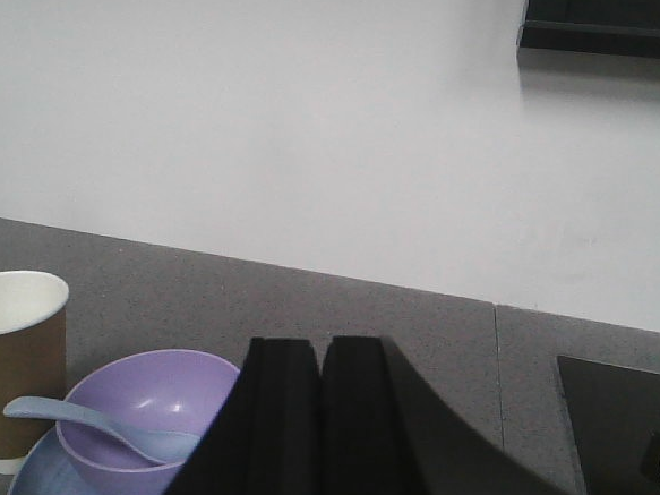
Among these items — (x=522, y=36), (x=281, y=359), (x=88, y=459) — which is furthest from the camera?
(x=522, y=36)

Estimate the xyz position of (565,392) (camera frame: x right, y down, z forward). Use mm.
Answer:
(223, 137, 546)

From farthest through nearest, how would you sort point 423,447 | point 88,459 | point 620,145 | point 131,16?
point 131,16 > point 620,145 > point 88,459 > point 423,447

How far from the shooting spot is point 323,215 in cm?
72.0

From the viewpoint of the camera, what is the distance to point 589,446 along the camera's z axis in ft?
1.579

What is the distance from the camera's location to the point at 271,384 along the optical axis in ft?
0.318

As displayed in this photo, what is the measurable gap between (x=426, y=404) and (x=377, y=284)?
64.2 centimetres

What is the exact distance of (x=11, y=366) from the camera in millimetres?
377

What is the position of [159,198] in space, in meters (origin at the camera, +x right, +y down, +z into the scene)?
(-0.234, -0.067, 0.769)

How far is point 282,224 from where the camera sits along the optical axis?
0.738m

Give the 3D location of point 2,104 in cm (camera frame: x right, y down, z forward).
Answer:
(-45.3, -19.8, 77.3)

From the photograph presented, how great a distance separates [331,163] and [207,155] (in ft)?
0.544

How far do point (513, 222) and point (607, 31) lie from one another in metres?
0.228

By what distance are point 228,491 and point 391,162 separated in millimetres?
622

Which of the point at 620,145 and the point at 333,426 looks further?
the point at 620,145

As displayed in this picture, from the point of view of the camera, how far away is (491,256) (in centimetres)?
68.5

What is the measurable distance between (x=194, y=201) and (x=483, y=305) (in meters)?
0.400

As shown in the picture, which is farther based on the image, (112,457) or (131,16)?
(131,16)

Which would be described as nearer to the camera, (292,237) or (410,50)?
(410,50)

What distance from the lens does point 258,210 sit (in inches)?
29.09

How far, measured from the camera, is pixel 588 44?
522 mm

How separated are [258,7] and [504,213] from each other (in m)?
0.374

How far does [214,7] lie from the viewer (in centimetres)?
65.7
